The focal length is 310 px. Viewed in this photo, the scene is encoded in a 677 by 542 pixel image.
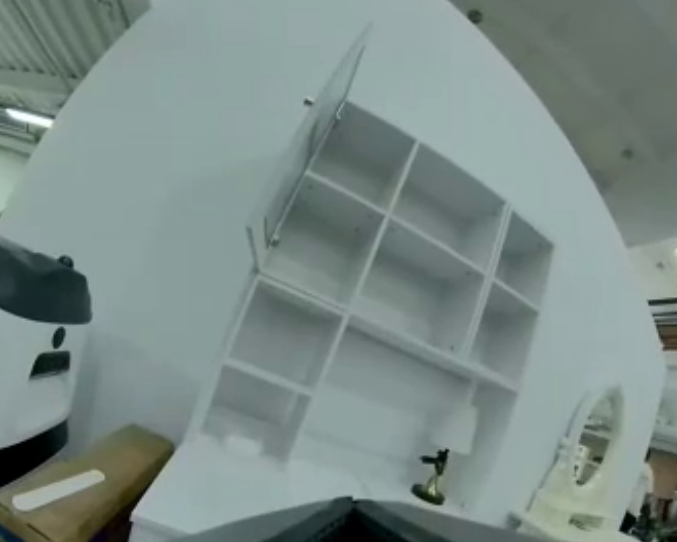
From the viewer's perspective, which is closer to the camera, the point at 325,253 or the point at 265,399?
the point at 265,399

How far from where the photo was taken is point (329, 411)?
1.040m

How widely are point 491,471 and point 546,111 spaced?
2117 millimetres

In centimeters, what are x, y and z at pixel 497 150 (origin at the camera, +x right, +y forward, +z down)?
(80.8, 151.6, -65.3)

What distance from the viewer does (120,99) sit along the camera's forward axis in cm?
116.1

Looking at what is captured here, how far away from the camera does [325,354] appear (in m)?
0.892

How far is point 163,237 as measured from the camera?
1.069 m

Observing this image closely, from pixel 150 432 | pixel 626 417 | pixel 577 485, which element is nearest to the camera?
pixel 150 432

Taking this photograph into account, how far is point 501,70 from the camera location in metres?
1.705

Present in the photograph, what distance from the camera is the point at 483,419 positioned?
1.042 meters

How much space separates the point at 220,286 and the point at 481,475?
3.857 feet

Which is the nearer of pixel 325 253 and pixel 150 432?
pixel 150 432

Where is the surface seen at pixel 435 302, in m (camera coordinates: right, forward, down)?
(0.394, 1.219, 0.121)

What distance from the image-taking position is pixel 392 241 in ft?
3.603

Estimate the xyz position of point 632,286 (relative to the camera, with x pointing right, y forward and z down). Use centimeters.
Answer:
(203.6, 167.9, -0.5)

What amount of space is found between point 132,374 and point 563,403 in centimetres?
199.8

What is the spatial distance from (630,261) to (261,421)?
2529mm

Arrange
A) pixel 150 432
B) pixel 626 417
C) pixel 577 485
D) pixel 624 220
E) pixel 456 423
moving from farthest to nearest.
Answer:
pixel 624 220
pixel 626 417
pixel 577 485
pixel 456 423
pixel 150 432

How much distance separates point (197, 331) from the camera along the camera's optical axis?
1.022 m

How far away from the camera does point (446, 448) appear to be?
38.38 inches

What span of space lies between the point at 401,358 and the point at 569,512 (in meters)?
1.280

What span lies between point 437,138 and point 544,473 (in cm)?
178.6
